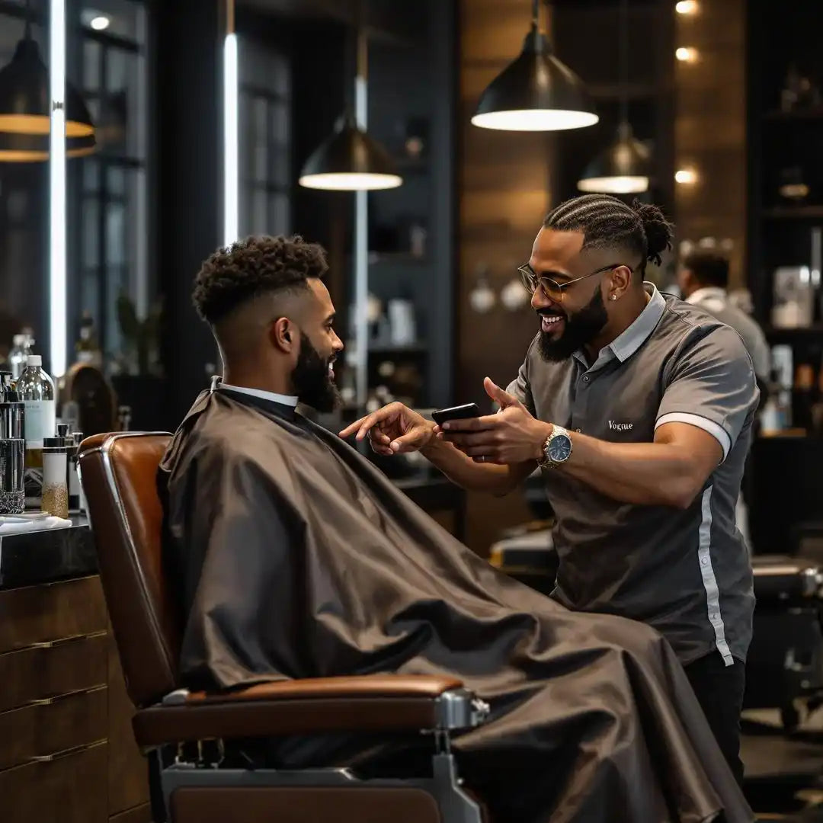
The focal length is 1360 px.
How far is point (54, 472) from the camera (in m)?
2.94
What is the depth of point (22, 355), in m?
3.62
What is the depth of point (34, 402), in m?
3.12
